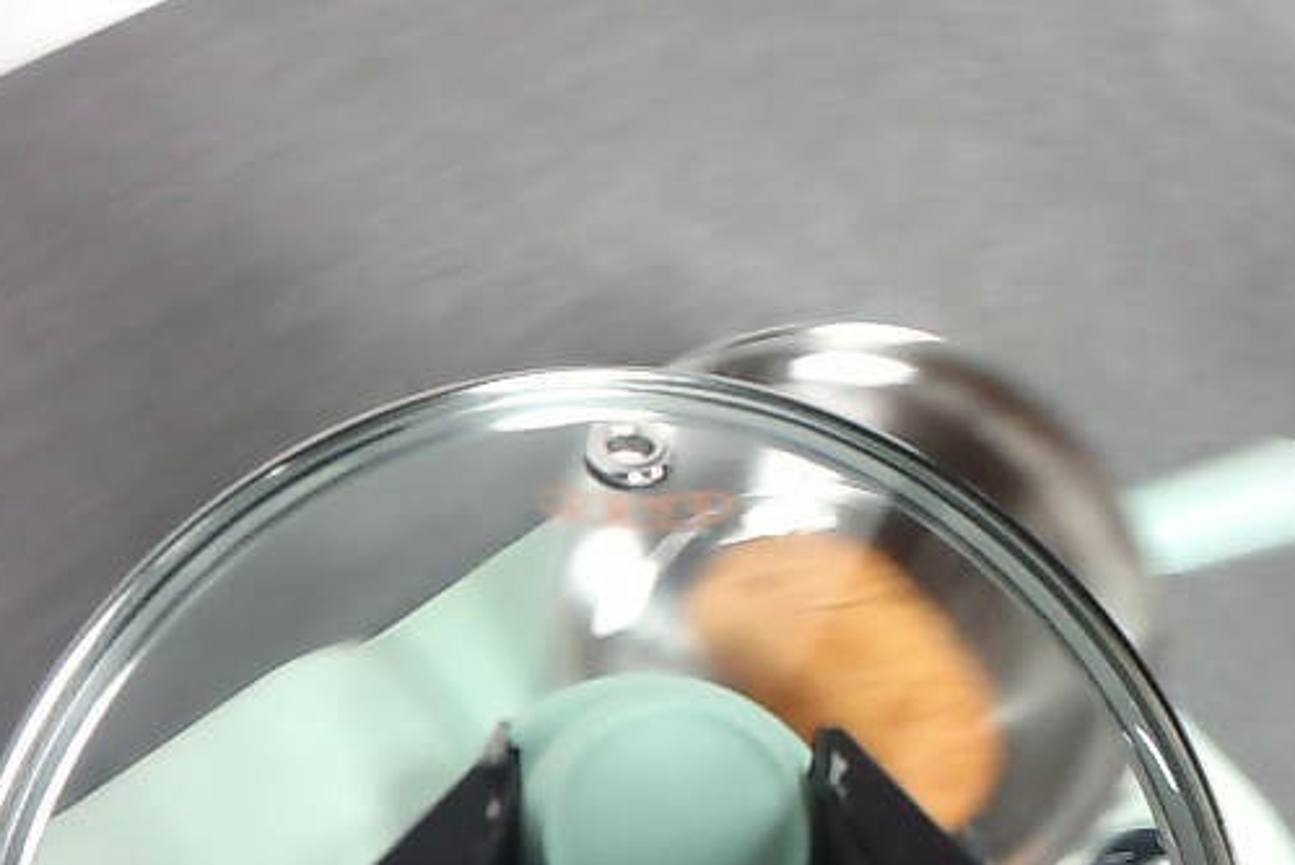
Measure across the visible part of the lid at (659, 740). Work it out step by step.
Real span ≈ 15.2 cm
Edges: (16, 740), (1182, 740)
Span in pixels = 1182 − 16 = 1166 px
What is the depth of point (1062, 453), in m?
0.32
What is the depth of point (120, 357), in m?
0.45
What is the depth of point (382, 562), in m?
0.17
